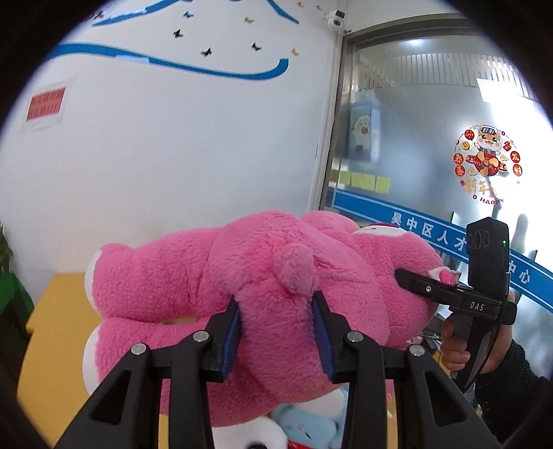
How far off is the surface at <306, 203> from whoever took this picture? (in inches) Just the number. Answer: 44.1
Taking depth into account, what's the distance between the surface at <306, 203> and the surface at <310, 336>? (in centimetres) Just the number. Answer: 104.6
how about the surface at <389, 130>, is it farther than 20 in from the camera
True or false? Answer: true
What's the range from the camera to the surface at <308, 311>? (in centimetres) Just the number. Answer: 11.7
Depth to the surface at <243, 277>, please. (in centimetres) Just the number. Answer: 12.0
